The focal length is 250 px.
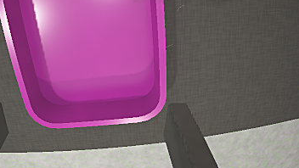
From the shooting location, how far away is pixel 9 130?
13.33 inches

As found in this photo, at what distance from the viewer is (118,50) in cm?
29.9

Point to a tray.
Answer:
[82,22]

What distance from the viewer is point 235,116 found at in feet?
1.239

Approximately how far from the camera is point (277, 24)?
1.028ft

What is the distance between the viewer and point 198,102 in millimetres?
355

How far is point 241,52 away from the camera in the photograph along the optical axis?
12.83 inches

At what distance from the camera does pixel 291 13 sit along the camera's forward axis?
1.011ft
